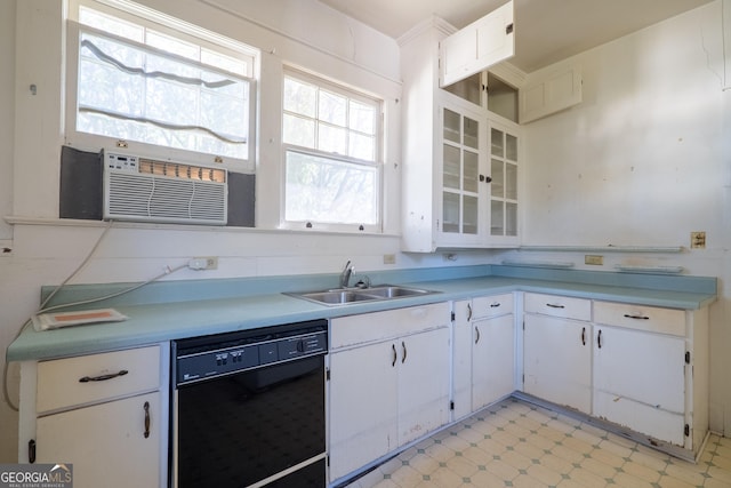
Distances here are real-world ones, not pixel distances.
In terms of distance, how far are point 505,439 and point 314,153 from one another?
2.15 m

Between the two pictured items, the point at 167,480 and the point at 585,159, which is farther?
the point at 585,159

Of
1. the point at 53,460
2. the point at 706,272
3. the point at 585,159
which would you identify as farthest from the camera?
the point at 585,159

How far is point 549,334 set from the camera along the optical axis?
2.30m

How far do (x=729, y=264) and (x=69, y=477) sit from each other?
3368mm

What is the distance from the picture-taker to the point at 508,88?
306 centimetres

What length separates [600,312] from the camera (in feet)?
6.79

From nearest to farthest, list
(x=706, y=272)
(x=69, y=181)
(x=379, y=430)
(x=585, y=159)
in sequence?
(x=69, y=181), (x=379, y=430), (x=706, y=272), (x=585, y=159)

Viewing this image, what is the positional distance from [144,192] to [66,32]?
741 millimetres

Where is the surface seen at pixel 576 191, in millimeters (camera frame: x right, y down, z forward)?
(1788, -446, 2758)

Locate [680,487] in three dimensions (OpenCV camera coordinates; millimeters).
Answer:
(1538, 1189, 1588)

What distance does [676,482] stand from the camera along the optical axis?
63.9 inches

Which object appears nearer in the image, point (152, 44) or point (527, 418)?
point (152, 44)

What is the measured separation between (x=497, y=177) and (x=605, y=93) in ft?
3.27

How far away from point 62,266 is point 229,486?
44.4 inches

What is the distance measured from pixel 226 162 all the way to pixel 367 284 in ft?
3.77

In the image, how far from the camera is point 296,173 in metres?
2.07

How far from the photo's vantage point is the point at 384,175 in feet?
8.13

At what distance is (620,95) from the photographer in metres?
2.49

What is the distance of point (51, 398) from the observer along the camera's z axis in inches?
37.0

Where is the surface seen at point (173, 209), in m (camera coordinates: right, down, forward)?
(-0.92, -0.16, 1.56)

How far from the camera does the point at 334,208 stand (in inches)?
88.7
